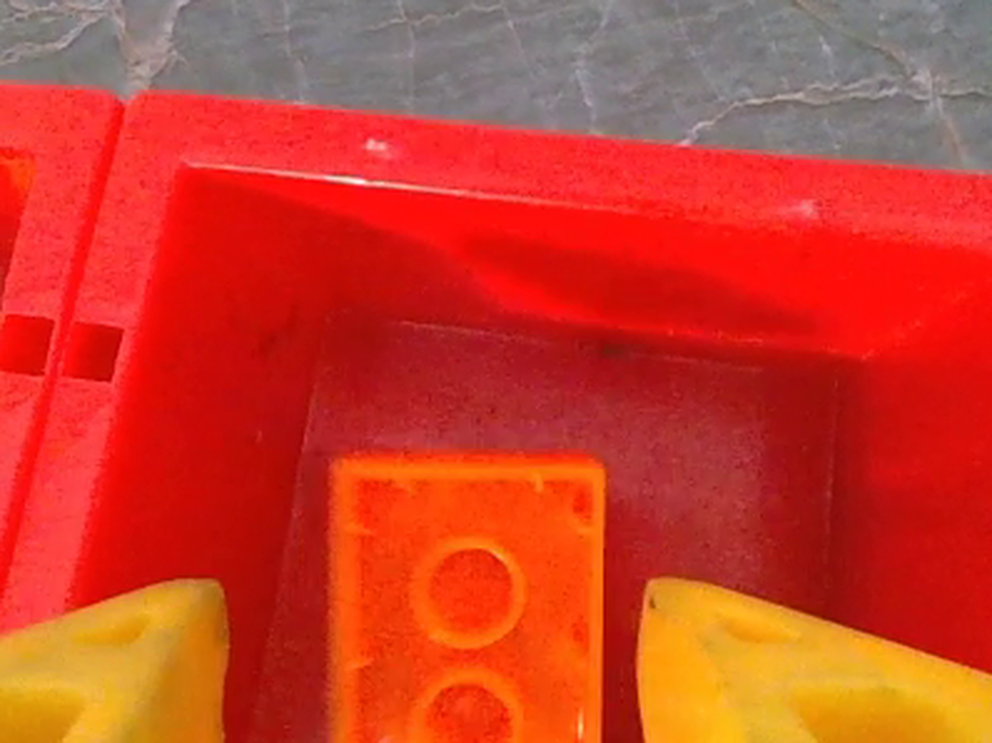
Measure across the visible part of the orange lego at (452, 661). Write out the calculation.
Physical size ≈ 3.1 cm
Endpoints: (332, 661), (599, 661)
Size in the image = 599 - 332 = 267 px
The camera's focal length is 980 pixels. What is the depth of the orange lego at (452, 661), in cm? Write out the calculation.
Distance = focal length * physical size / size in the image = 980 * 3.1 / 267 = 11.4 cm
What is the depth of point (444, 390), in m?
0.19
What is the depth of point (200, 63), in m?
0.22
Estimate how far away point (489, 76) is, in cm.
20.8
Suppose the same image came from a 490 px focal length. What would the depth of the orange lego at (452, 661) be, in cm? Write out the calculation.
Distance = focal length * physical size / size in the image = 490 * 3.1 / 267 = 5.7 cm
